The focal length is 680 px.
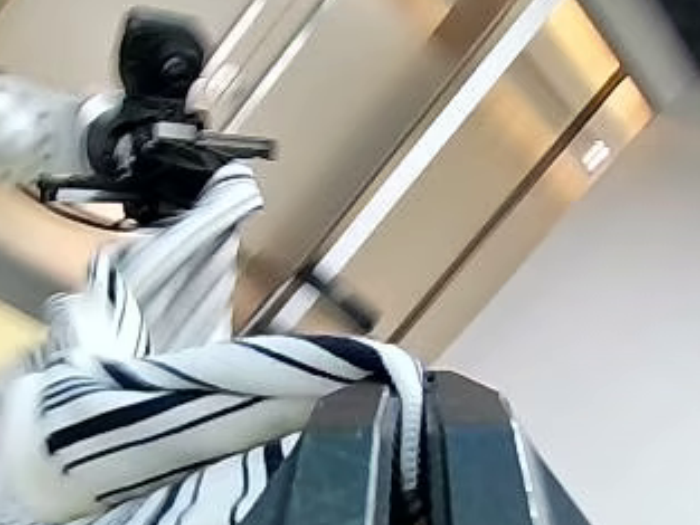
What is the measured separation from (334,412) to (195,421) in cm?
4.1

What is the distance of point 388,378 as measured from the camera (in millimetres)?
93

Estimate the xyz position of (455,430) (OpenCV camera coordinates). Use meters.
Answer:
(0.011, 0.018, 0.071)

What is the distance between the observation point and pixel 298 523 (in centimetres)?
6.3

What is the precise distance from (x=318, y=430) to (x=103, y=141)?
1.541ft

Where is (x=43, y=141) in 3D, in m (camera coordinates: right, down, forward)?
(-0.214, -0.082, 0.522)

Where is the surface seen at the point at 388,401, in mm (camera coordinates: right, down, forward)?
(5, 17, 82)

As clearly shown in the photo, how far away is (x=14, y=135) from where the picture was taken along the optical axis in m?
0.519

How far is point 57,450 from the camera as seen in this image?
0.412 feet

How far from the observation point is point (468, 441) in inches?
2.71

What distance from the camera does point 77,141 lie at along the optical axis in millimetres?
517

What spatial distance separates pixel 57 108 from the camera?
0.527 metres

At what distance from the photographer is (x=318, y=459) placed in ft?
0.233

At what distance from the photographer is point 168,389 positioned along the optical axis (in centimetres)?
11.6
